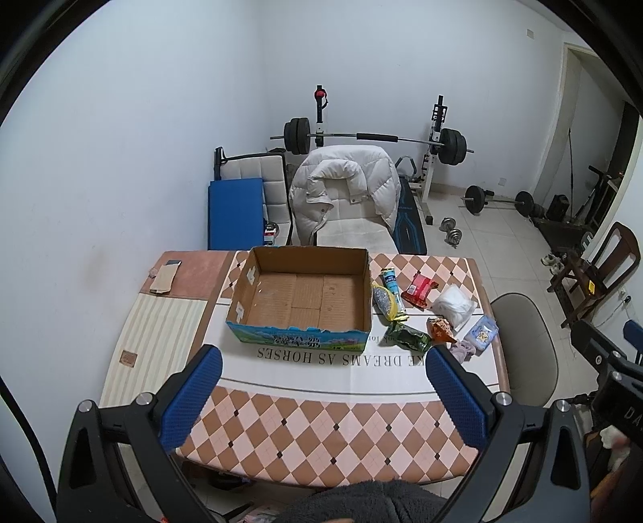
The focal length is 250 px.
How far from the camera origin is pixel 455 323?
1.886 ft

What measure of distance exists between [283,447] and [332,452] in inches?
4.12

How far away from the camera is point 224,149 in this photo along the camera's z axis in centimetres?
121.2

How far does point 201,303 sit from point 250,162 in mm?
823

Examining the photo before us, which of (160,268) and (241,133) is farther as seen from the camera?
(241,133)

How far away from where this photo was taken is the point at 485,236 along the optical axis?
1.833m

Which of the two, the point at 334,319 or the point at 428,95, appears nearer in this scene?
the point at 334,319

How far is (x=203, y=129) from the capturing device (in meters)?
0.970

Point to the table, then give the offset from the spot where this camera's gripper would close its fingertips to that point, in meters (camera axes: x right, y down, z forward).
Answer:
(321, 422), offset (-0.002, 0.290, 0.338)

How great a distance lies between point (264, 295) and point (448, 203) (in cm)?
216.8

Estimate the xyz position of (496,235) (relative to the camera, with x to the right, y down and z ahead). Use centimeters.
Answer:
(160.0, -34.1, 183.8)

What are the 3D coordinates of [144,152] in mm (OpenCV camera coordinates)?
(-637, -430, 632)

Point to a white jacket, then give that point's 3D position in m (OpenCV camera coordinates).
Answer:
[379,176], at (0.288, -0.491, 1.160)

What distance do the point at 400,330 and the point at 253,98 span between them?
5.986ft

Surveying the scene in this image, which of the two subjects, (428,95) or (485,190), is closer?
(428,95)

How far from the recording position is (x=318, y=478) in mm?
381

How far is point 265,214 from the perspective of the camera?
133.7 centimetres

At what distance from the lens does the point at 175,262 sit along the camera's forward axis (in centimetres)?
79.1

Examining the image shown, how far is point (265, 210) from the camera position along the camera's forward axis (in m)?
1.322
